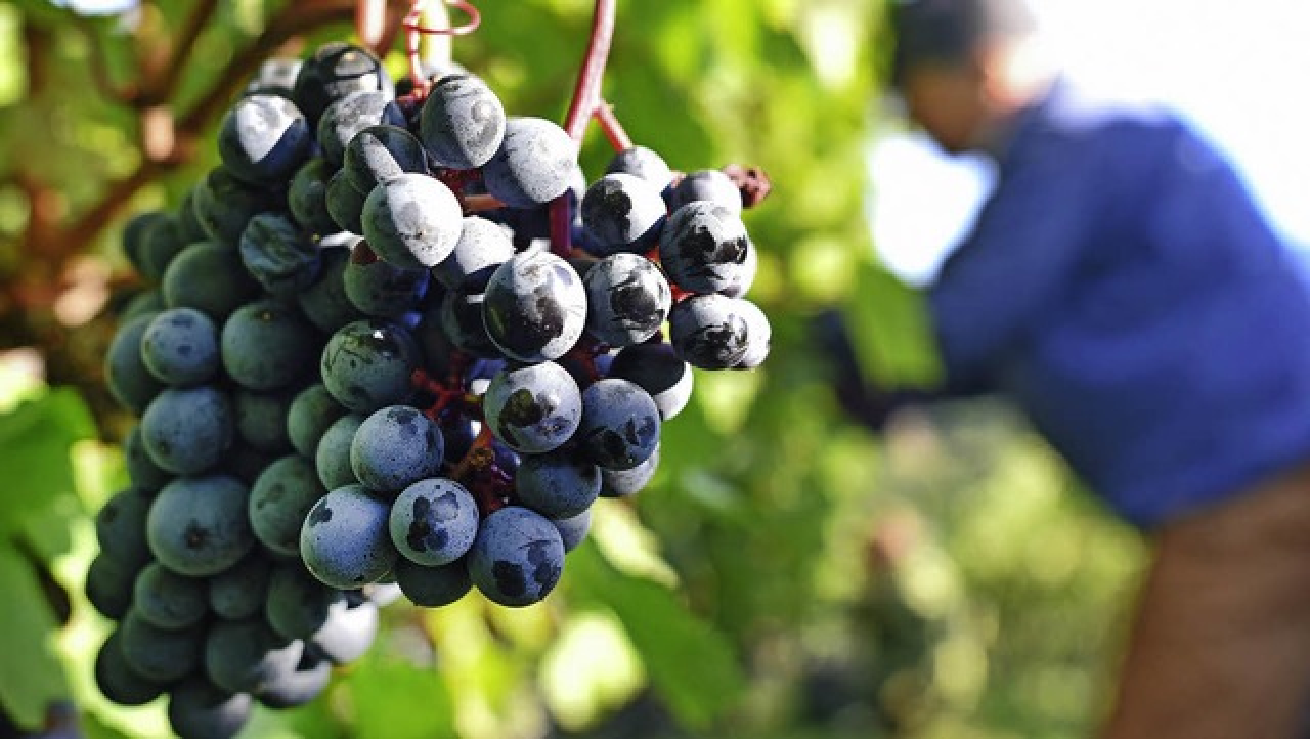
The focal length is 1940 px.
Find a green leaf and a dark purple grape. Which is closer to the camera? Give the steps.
Green leaf: pixel (666, 639), depth: about 41.7 cm
Dark purple grape: pixel (535, 308), depth: about 27.7 cm
Compare the depths: 27.7 < 41.7
Answer: dark purple grape
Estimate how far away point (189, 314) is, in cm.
31.3
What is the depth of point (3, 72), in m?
0.483
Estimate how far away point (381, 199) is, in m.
0.280
